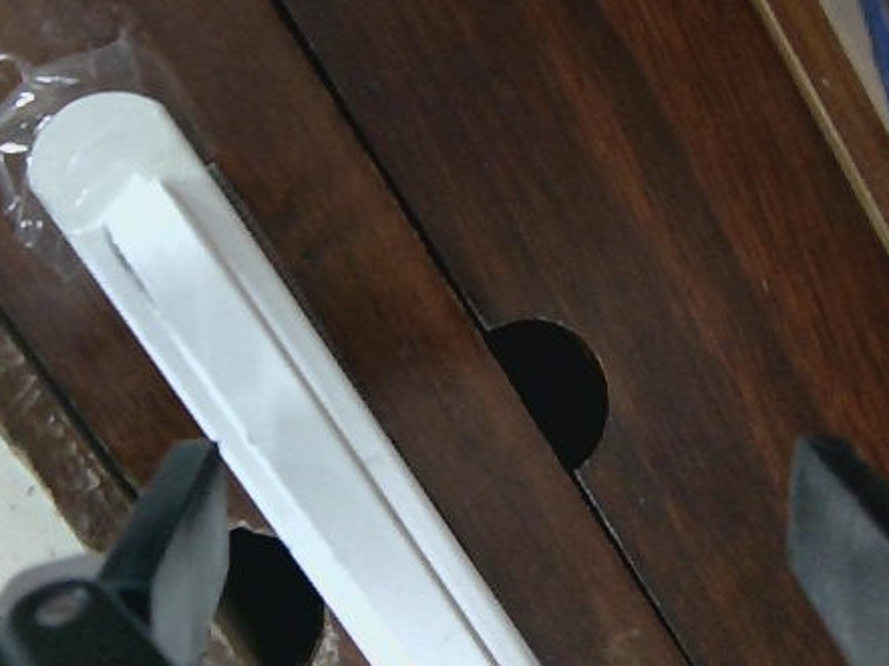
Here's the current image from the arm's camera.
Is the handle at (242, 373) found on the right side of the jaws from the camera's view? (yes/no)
No
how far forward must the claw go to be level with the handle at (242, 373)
Estimated 8 millimeters.
